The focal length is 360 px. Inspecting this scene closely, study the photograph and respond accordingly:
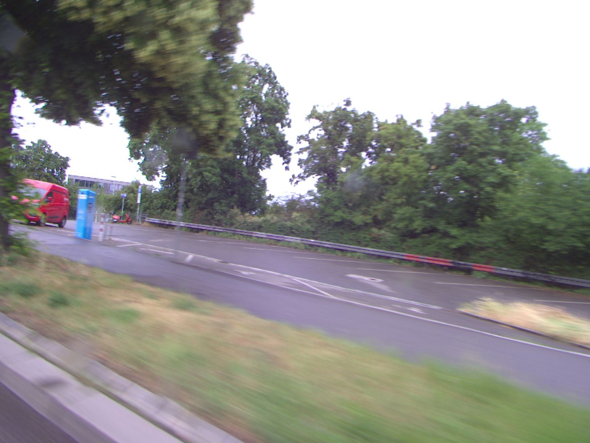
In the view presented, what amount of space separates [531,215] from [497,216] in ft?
4.56

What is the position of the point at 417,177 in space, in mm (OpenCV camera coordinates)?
(6731, -2330, 20199)

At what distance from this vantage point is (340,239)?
927 inches

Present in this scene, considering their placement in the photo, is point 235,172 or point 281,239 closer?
point 281,239

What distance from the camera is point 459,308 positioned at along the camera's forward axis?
34.1 ft

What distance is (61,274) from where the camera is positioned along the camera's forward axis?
6.31m

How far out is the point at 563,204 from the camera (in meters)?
16.3

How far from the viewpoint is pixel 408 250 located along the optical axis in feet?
70.0

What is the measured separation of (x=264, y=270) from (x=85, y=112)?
8.12 m

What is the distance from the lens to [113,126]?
8649mm

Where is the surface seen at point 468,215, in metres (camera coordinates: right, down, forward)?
(9.57, -0.30, 20.34)

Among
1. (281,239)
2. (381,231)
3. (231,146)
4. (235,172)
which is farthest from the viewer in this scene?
(235,172)

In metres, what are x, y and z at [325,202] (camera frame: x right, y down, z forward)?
(1.91, -1.15, 23.49)

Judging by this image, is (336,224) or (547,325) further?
(336,224)

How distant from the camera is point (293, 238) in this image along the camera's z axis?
24.8 meters

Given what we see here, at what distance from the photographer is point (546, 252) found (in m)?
18.3

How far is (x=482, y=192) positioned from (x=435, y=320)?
43.9 ft

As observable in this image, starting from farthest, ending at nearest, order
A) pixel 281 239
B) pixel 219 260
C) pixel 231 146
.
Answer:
1. pixel 231 146
2. pixel 281 239
3. pixel 219 260

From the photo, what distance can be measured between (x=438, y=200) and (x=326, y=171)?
331 inches

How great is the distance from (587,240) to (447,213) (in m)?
6.40

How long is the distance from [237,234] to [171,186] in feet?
34.0

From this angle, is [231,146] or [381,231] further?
[231,146]

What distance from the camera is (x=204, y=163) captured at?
2647 cm
